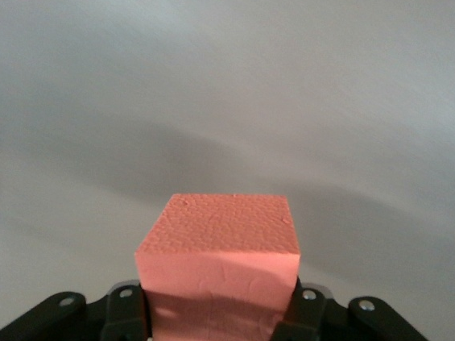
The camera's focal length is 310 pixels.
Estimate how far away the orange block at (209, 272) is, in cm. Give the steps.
Real size ≈ 5.8 cm
Edges: (138, 272), (297, 272)
Size in the image = 297 - 138 = 159 px
Distance = focal length * real size / size in the image = 310 * 5.8 / 159 = 11.3 cm
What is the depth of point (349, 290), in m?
0.280
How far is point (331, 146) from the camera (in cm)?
25.2
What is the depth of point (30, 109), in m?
0.287
